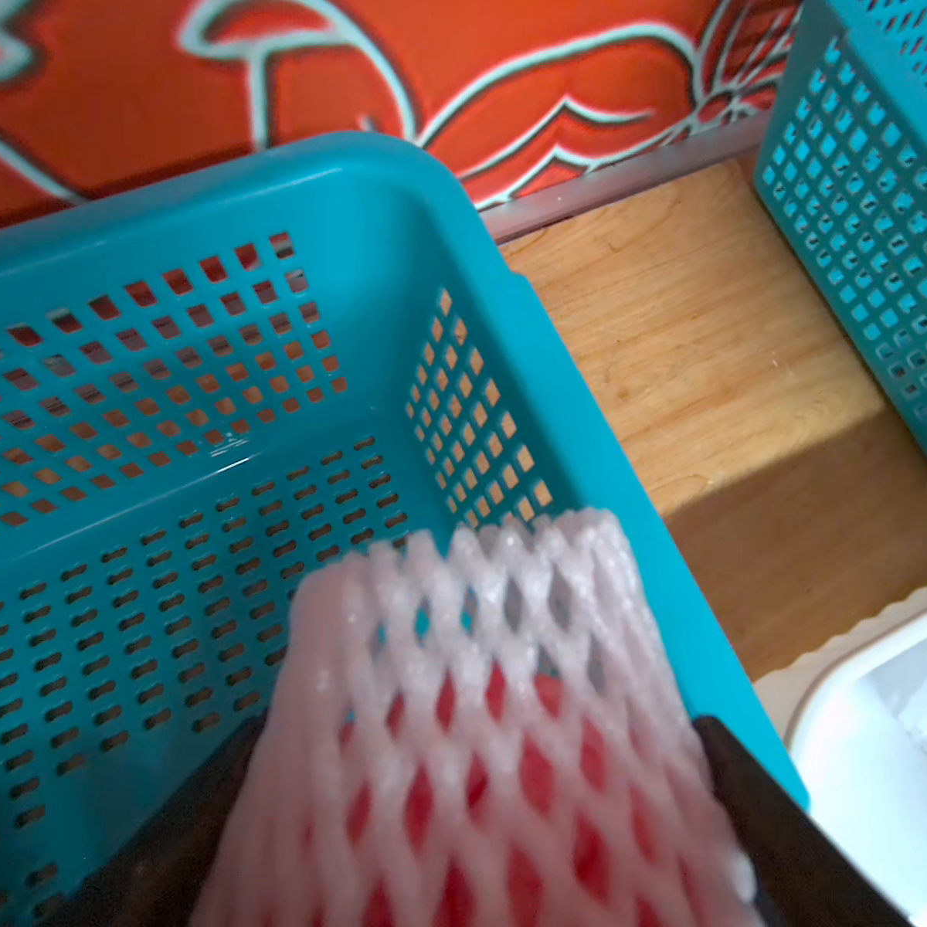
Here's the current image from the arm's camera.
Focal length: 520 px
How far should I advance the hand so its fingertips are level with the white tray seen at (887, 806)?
60 millimeters
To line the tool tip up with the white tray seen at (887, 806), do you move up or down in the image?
Down
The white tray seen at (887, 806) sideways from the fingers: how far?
158 millimeters right
